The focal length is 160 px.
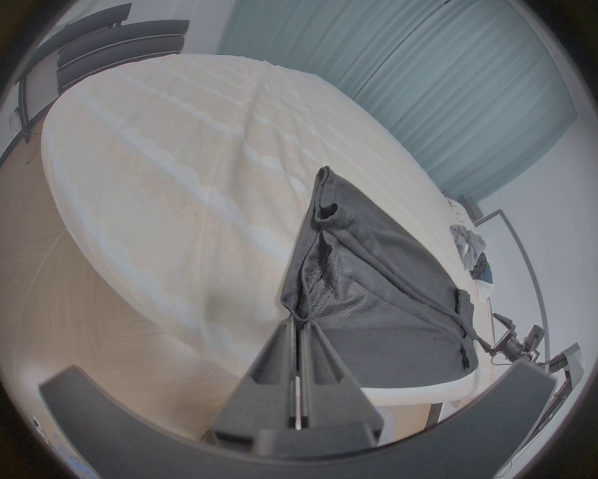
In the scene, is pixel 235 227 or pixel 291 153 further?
pixel 291 153

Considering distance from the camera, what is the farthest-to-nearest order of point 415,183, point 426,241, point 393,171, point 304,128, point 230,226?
point 415,183 → point 393,171 → point 426,241 → point 304,128 → point 230,226

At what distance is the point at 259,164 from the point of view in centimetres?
15.0

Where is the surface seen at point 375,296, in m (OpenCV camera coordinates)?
(0.079, 0.059, 0.152)

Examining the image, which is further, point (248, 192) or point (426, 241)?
point (426, 241)

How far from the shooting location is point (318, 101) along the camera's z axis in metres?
0.371

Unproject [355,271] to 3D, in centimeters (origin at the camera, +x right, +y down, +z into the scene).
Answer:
(5.6, 3.1, 15.2)

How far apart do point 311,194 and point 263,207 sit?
6.1 cm

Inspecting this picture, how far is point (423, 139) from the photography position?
42.39 inches

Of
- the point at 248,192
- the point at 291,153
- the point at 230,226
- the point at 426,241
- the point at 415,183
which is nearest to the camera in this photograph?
the point at 230,226

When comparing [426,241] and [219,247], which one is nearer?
[219,247]

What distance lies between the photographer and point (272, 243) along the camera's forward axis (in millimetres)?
116

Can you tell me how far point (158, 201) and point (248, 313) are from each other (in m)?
0.093

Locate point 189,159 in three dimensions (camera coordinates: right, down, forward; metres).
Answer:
(-0.089, -0.066, 0.108)

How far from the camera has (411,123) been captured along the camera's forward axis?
3.375ft

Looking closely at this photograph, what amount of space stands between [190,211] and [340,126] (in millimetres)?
399

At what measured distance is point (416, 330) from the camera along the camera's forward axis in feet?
0.553

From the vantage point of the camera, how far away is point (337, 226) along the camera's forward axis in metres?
0.148

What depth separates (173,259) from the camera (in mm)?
78

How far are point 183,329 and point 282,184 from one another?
0.140 m

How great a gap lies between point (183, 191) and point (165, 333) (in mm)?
92

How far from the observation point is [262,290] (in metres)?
0.099

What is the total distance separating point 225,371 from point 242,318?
1.43 inches
